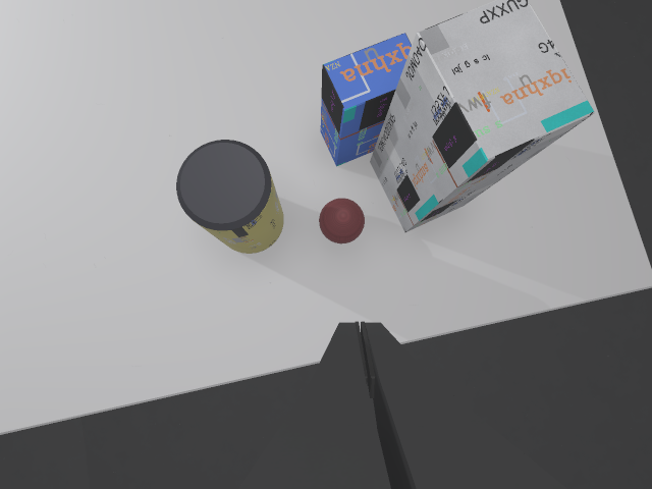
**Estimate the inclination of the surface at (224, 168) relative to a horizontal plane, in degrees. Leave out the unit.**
0

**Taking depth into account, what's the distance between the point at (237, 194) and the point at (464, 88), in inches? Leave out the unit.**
6.1

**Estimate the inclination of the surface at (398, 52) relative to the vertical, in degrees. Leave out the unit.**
90

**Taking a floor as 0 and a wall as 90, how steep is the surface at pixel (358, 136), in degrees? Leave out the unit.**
90

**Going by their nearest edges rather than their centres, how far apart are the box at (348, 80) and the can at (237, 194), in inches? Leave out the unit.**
2.7

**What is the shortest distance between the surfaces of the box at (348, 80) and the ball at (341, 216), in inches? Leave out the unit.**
1.6

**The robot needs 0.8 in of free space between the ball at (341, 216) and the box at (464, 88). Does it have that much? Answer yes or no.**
yes

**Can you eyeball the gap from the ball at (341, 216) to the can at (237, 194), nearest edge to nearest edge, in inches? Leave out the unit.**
1.3

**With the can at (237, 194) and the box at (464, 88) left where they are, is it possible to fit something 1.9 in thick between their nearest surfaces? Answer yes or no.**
yes

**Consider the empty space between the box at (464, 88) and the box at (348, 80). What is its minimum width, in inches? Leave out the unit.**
0.3

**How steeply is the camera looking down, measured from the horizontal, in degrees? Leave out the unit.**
81

